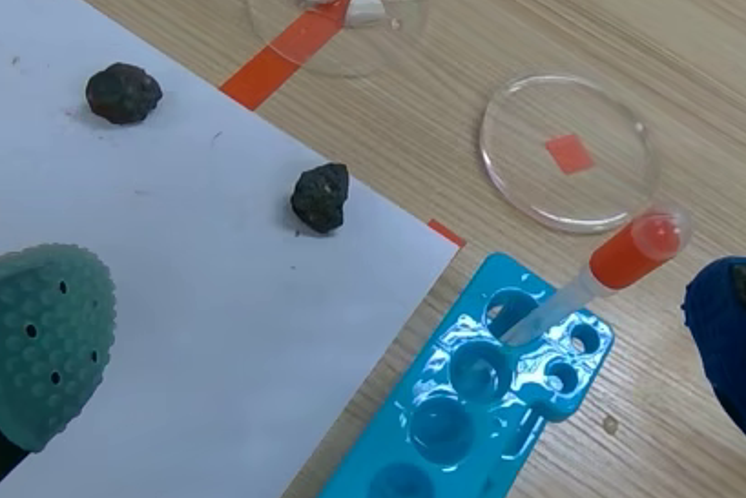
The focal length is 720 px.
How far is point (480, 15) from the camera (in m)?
0.385
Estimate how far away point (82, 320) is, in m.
0.102
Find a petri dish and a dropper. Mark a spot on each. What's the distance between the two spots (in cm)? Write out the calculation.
Petri dish: at (569, 152), depth ≈ 35.5 cm
Dropper: at (659, 234), depth ≈ 15.0 cm
Gap in the image plane ≈ 5.0 cm
Depth gap = 35.5 - 15.0 = 20.5 cm
Straight-line distance = √(gap in the image plane² + depth gap²) = √(5.0² + 20.5²) = 21.1 cm
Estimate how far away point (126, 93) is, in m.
0.296
